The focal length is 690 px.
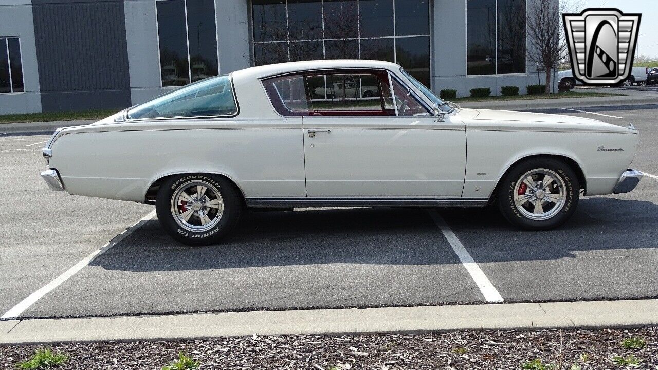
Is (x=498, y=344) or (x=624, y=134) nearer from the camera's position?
(x=498, y=344)

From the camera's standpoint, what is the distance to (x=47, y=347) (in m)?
4.05

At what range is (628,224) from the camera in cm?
650

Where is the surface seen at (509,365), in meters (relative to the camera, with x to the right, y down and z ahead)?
(0.95, 0.94, 3.62)

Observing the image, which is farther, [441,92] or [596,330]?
[441,92]

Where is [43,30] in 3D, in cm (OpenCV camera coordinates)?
(-1213, -659, 2936)

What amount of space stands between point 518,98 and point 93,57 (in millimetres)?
17841

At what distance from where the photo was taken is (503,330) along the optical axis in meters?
4.06

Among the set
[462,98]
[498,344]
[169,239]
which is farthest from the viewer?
[462,98]

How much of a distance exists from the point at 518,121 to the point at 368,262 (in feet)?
6.21

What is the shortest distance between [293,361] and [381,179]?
2.64 m

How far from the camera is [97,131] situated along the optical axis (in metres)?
6.15

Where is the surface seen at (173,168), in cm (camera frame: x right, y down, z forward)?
(-137, -15, 611)

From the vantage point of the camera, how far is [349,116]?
6141 millimetres

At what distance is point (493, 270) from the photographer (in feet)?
17.3

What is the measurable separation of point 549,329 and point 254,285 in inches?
84.4

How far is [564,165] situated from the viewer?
6141 mm

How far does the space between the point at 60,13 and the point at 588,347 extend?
29.6m

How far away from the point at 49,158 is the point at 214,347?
10.6 feet

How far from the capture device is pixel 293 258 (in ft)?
19.2

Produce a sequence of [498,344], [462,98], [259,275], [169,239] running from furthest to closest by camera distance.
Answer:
[462,98], [169,239], [259,275], [498,344]

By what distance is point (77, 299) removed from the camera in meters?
4.96

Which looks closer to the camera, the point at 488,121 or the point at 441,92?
the point at 488,121
